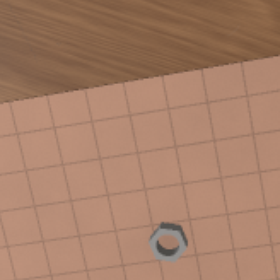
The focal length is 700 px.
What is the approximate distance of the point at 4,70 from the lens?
0.879 feet

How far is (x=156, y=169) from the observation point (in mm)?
267

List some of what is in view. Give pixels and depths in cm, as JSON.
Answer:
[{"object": "nut", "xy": [164, 251], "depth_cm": 27.1}]

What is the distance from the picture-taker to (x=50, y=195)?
276mm

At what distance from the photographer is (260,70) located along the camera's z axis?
0.253m
